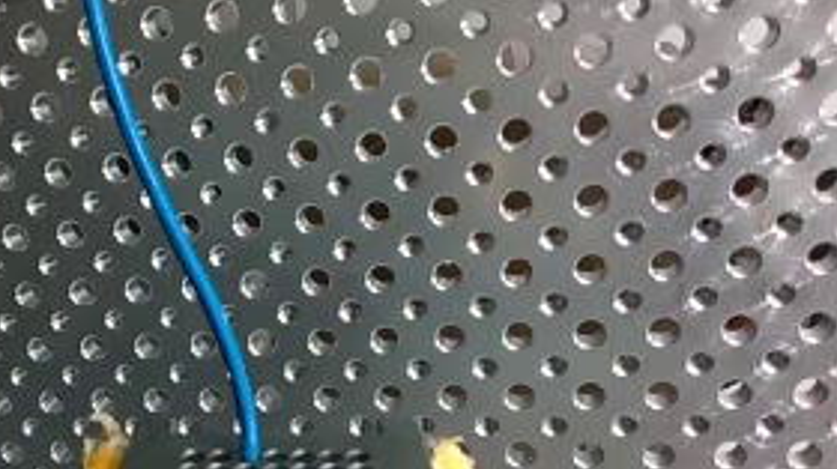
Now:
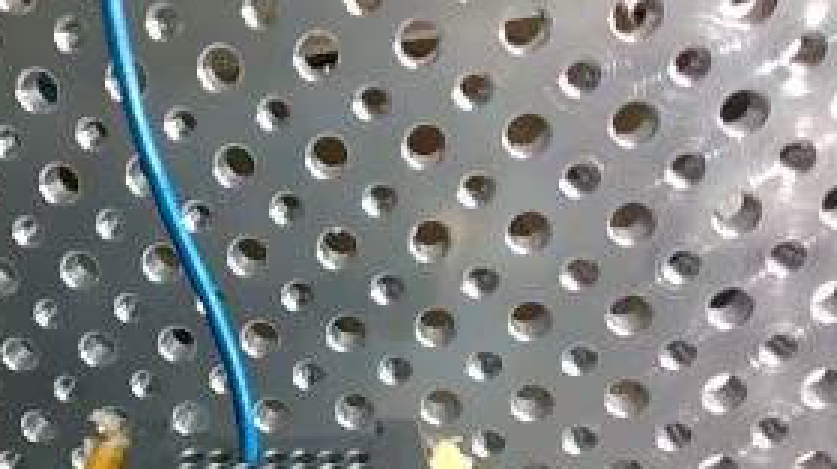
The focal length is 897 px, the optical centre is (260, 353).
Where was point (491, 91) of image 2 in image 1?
[566, 167]
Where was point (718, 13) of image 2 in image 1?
[731, 120]
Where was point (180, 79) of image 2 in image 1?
[341, 152]
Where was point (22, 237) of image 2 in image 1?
[215, 259]
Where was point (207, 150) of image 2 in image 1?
[357, 202]
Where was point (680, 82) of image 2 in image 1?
[702, 166]
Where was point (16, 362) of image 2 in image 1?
[200, 351]
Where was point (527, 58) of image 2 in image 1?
[592, 146]
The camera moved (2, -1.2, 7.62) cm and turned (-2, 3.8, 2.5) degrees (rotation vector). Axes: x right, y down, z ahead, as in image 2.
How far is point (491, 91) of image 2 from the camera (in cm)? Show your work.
Same point in image 1: (566, 167)
Lens distortion: small
Corrected for the turn = (566, 167) rotated by (2, -3.8, -2.5) degrees = (494, 126)
Shift in y = 126 - 91 = 35 px
Pixels from centre = 126 - 353 = -227 px
Depth = (focal length · move down - pixels from centre · move ahead) / shift = (897 · (-1.2) - (-227) · 7.62) / 35 = (-1076.4 - (-1729.74)) / 35 = 653.34 / 35 = 18.7 cm
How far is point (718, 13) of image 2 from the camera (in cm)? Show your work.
Same point in image 1: (731, 120)
Lens distortion: small
Corrected for the turn = (731, 120) rotated by (2, -3.8, -2.5) degrees = (651, 75)
Shift in x = 651 - 718 = -67 px
Pixels from centre = 651 - 260 = 391 px
Depth = (focal length · move right - pixels from centre · move ahead) / shift = (897 · 2 - 391 · 7.62) / (-67) = (1794 - 2979.42) / (-67) = -1185.42 / (-67) = 17.7 cm
